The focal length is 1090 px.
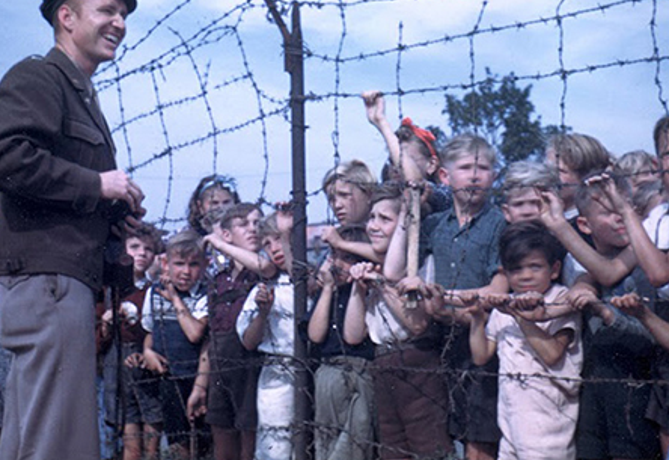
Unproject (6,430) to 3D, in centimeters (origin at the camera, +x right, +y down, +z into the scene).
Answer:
(-110, 67, 371)

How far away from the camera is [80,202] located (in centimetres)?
367

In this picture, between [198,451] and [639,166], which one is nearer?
[639,166]

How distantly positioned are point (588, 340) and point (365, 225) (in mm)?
1236

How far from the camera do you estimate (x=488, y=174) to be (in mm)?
4655

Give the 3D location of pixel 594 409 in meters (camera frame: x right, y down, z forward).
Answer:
(0.98, 0.67, 4.10)

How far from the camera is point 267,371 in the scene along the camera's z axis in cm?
513

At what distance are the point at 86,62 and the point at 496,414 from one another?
2.11 metres

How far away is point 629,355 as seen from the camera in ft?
13.3

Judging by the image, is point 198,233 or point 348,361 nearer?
point 348,361

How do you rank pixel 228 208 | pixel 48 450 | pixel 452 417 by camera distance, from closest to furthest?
pixel 48 450 → pixel 452 417 → pixel 228 208

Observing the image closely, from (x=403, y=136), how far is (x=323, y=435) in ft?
4.45

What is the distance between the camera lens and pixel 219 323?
5459mm

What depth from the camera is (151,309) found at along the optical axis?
5.87 metres

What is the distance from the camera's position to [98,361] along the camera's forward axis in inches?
245

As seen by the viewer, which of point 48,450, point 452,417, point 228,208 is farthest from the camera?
point 228,208

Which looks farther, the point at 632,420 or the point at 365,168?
the point at 365,168

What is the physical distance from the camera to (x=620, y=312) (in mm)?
4013

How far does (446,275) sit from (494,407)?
0.60 m

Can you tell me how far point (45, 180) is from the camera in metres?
3.59

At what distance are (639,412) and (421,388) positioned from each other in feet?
3.06

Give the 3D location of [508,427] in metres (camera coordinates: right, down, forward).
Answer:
(0.67, 0.76, 4.22)

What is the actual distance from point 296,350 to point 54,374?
1.44 metres
